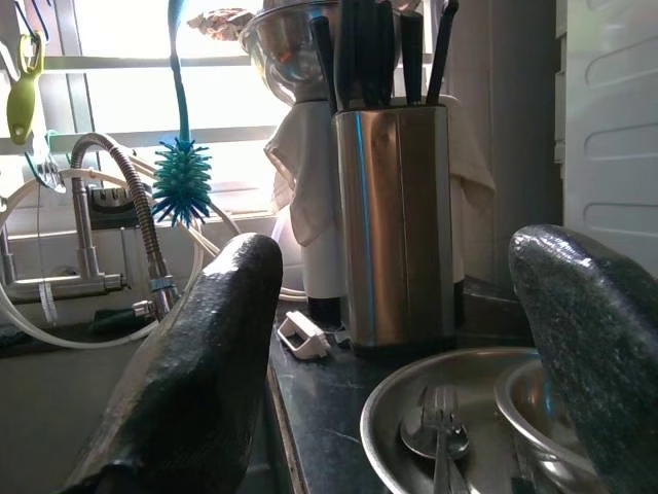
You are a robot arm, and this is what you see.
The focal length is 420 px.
What distance separates the surface at (561, 291) from the camera? Report lengths in centimeters. Return JSON.
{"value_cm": 7.7}
Find the distance between the surface at (64, 18) and the camera. Report lengths in centimeters. Return JSON.
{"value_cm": 53.3}
how much behind the fork located at (442, 431) is the surface at (135, 179)
Report lengths in centimeters. Return JSON.
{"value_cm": 15.4}
Between the surface at (66, 375) and the surface at (638, 67), which is nearer the lens? Return JSON.
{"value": "surface at (638, 67)"}
What's the camera depth reading for the surface at (321, 381)? Report lengths in centimeters. Return JSON.
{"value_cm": 34.9}
In this photo, does the surface at (89, 389) lie less than 100 cm from the point the shot was taken from? Return JSON.
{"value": true}
